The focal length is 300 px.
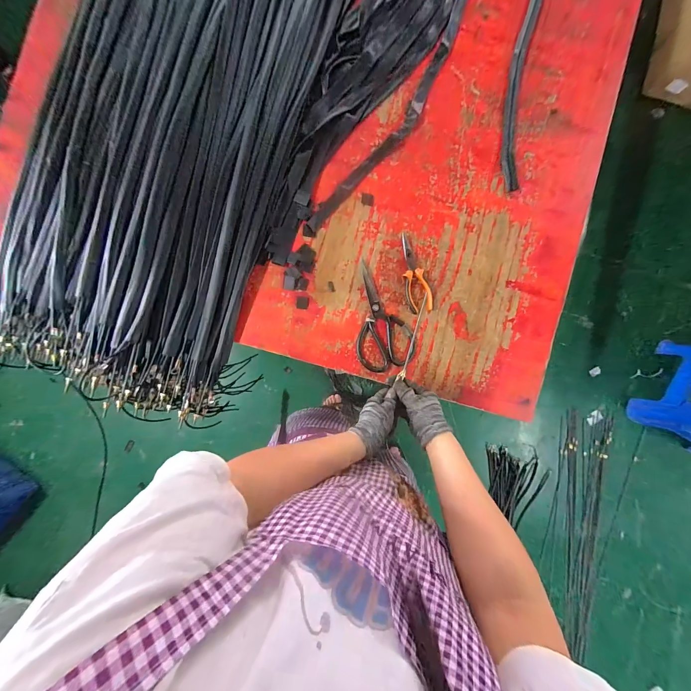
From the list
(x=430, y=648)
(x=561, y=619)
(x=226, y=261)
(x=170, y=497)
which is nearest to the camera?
(x=430, y=648)

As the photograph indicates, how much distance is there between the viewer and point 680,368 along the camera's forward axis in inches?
49.51

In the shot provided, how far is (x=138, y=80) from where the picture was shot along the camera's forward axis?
612 millimetres

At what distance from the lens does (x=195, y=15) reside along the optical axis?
60.7cm

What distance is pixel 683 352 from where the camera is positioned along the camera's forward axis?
4.230ft

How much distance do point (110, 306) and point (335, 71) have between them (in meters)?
0.654

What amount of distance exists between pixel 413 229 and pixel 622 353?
4.523 feet

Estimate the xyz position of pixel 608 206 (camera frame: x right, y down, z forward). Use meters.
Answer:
(1.516, -0.802, 1.742)

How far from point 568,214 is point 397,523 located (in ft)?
2.292

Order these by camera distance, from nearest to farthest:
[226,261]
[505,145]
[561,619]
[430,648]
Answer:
[430,648], [226,261], [505,145], [561,619]

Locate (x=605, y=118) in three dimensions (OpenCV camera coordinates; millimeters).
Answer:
(560, -488, 651)

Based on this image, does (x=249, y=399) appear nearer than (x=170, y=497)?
No

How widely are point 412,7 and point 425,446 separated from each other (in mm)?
896

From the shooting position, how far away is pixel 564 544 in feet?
4.539

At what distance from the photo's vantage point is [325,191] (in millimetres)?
636

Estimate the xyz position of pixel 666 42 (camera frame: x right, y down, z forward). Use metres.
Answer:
(1.493, -1.412, 1.407)

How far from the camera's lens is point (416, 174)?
25.18 inches

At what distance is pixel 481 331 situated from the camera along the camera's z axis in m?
0.632

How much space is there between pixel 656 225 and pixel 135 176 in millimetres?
2254

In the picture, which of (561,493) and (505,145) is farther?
(561,493)

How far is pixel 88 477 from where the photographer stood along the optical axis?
4.812 feet

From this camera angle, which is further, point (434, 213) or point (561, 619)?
point (561, 619)

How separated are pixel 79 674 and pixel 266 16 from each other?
3.098 ft
